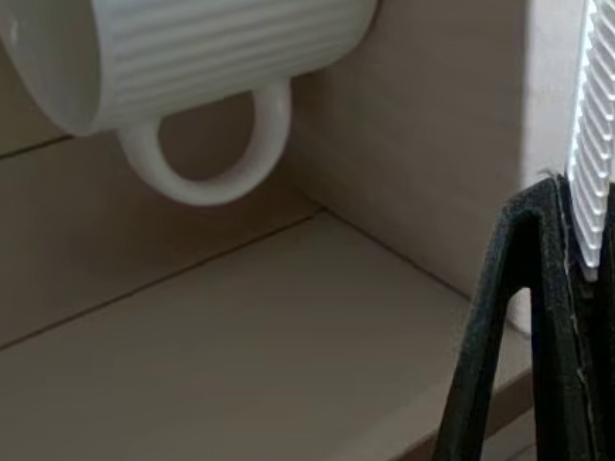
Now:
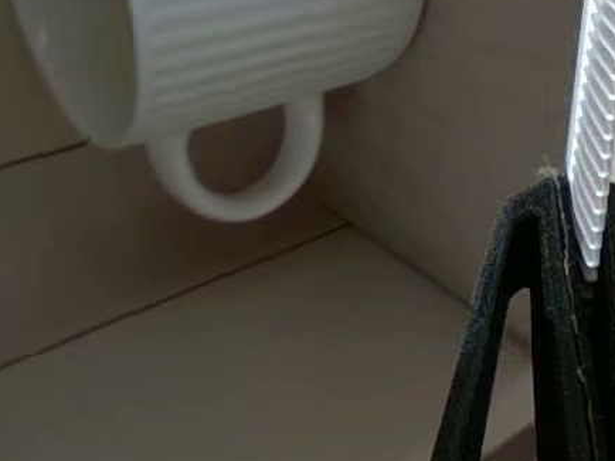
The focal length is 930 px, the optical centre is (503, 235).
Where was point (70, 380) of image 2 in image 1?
[53, 364]
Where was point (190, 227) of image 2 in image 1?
[169, 214]
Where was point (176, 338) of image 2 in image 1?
[156, 321]
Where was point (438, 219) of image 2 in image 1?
[408, 198]
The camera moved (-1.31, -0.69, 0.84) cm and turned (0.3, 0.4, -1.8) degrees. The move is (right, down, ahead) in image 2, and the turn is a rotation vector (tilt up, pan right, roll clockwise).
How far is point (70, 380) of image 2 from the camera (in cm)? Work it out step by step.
In image 1: (53, 364)
Lens distortion: small
Without the rotation = (53, 364) rotated by (-0.3, -0.4, 1.8) degrees = (41, 355)
Parallax in x = 41 − 70 = -29 px
Pixels from centre = 41 − 503 = -462 px
Depth = (focal length × move right − pixels from centre × move ahead) / parallax = (930 × (-1.31) − (-462) × 0.84) / (-29) = (-1218.3 − (-388.08)) / (-29) = -830.22 / (-29) = 28.6 cm
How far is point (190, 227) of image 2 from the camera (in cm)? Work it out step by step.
In image 1: (169, 214)
Lens distortion: small
Without the rotation = (169, 214) rotated by (-0.3, -0.4, 1.8) degrees = (162, 208)
Parallax in x = 162 − 190 = -28 px
Pixels from centre = 162 − 503 = -341 px
Depth = (focal length × move right − pixels from centre × move ahead) / parallax = (930 × (-1.31) − (-341) × 0.84) / (-28) = (-1218.3 − (-286.44)) / (-28) = -931.86 / (-28) = 33.3 cm
